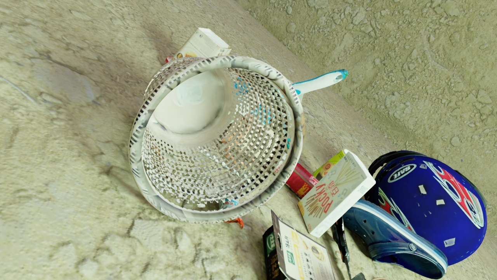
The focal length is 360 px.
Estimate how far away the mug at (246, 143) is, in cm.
71.9
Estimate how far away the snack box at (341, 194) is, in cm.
67.9
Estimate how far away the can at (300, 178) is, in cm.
76.8
